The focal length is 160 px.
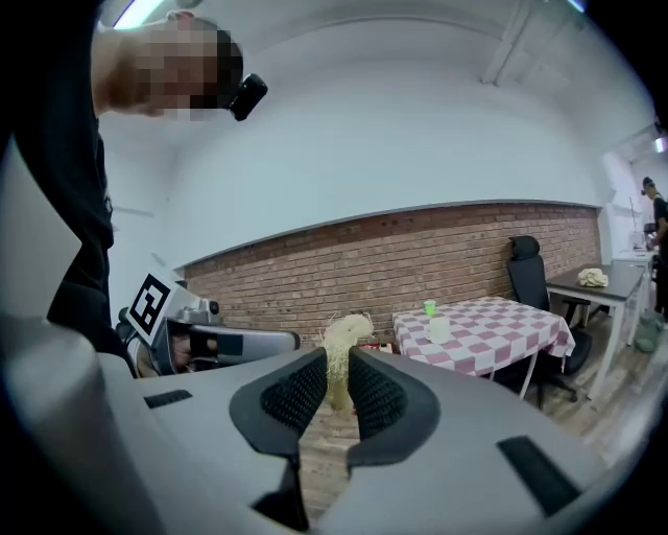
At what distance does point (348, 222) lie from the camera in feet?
3.827

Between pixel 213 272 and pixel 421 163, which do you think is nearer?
pixel 421 163

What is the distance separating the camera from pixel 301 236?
4.144 ft

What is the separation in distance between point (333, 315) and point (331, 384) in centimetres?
113.9

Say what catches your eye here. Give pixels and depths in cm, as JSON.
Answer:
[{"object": "cup", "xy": [438, 329], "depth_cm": 58.8}]

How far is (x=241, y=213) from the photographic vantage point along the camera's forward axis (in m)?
1.196

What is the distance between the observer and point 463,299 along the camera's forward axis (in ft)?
3.222

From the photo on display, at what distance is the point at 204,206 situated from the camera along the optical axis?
1292 millimetres

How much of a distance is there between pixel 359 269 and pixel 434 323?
25.80 inches

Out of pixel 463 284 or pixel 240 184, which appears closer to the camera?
pixel 463 284

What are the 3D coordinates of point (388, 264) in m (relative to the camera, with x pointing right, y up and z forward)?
(0.383, 0.041, 1.105)

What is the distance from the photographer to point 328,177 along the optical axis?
101.7 centimetres

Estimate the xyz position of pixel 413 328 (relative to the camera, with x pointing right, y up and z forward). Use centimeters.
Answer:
(43.0, -31.9, 79.1)

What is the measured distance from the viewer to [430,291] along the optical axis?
3.414 feet

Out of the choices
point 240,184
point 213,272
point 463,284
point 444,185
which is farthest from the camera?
point 213,272

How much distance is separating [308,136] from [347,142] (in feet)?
1.066

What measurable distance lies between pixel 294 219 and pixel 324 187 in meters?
0.310

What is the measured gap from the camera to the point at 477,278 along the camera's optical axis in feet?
3.132
